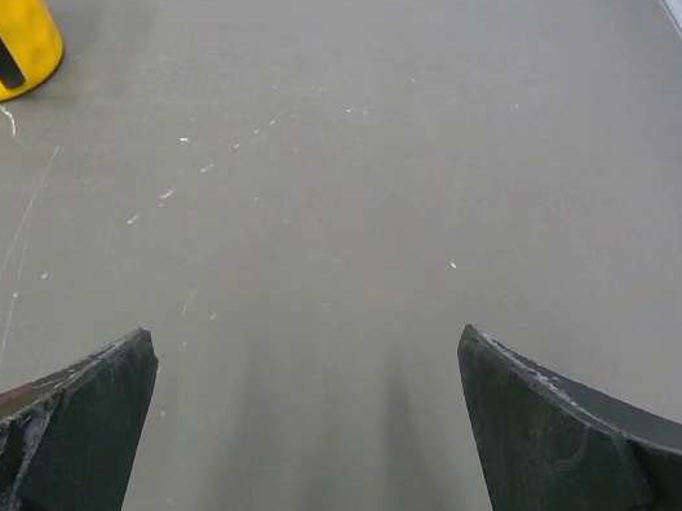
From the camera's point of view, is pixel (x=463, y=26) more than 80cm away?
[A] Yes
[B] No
B
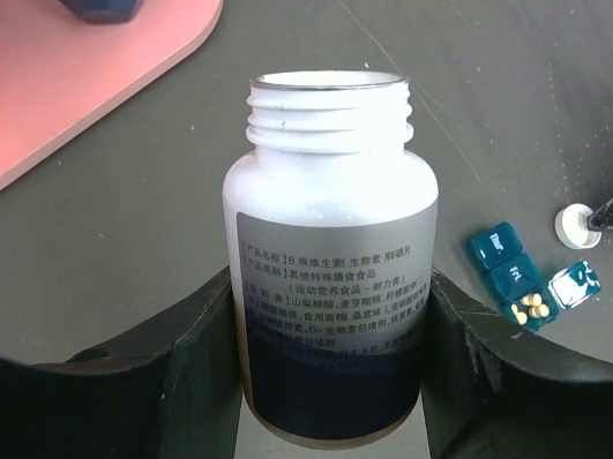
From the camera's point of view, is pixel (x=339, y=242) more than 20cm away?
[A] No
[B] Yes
A
